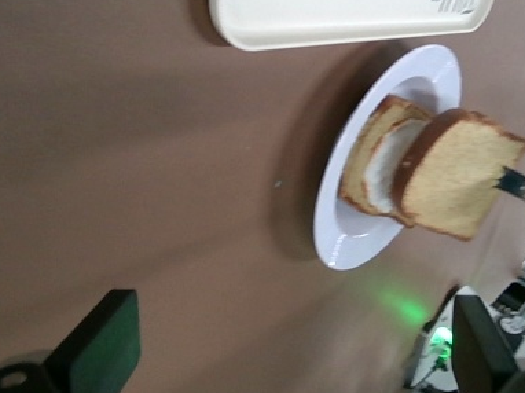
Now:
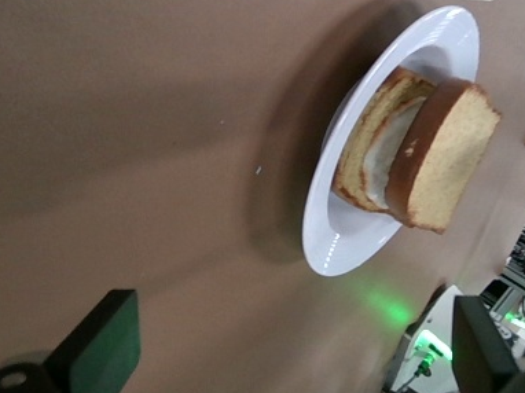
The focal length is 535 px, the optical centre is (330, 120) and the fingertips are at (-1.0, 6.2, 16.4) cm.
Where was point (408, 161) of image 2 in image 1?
[404, 171]
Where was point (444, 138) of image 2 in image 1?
[439, 154]
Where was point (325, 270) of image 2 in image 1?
[334, 263]
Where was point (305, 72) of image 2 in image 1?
[313, 102]
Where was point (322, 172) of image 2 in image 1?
[327, 183]
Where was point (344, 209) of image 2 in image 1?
[349, 213]
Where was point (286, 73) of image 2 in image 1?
[296, 106]
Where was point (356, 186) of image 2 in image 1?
[359, 194]
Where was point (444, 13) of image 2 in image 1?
[424, 50]
